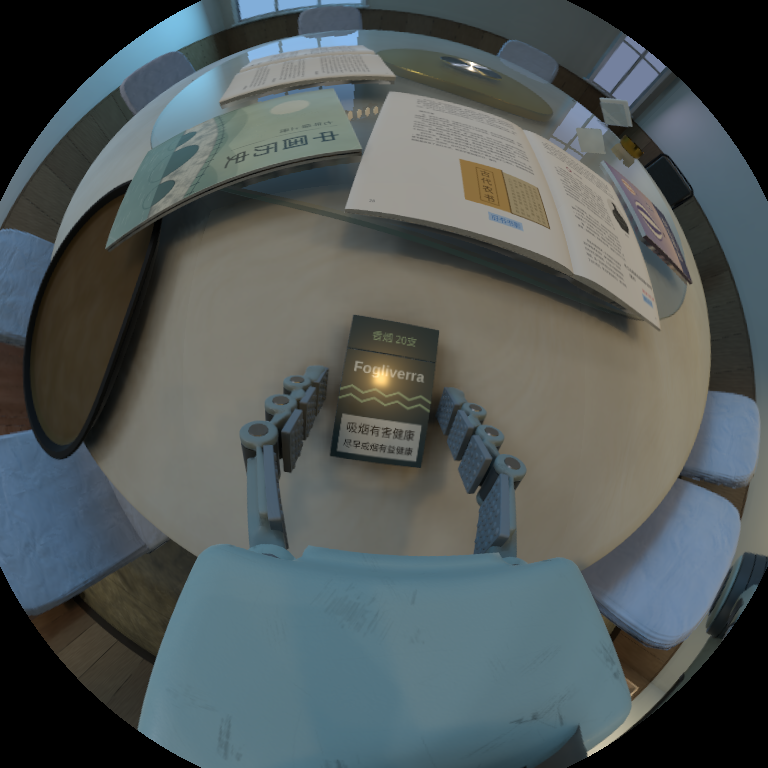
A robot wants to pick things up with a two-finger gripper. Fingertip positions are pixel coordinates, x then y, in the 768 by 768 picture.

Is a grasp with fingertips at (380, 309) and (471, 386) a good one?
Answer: No

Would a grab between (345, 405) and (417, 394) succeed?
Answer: No

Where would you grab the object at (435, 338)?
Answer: [[325, 383], [439, 401]]

